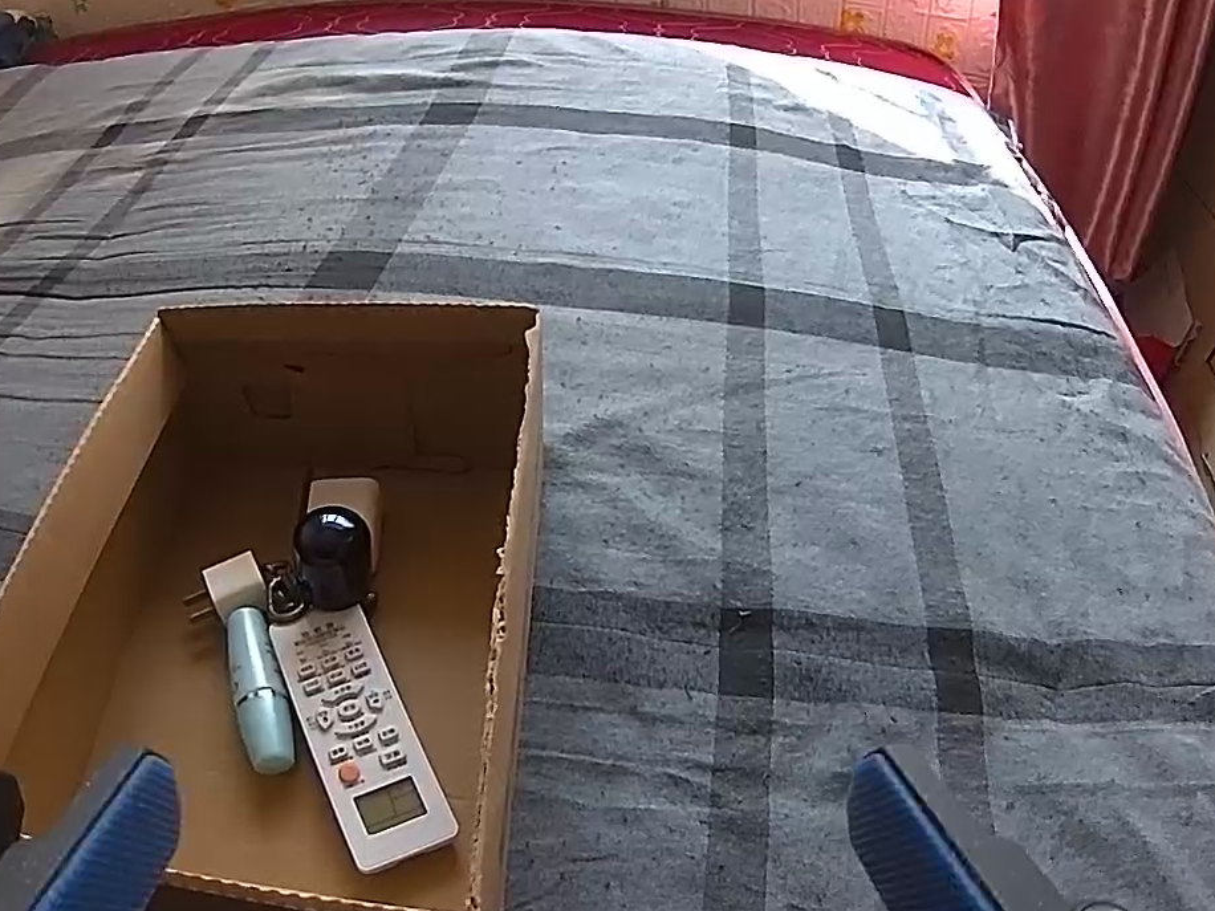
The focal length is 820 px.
> In a 1x2 grid whose cells are indexed by decreasing x, which cell contains the remote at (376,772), column 1 or column 0?
column 1
> Would the remote survive a crop that discards the left half of the image?
no
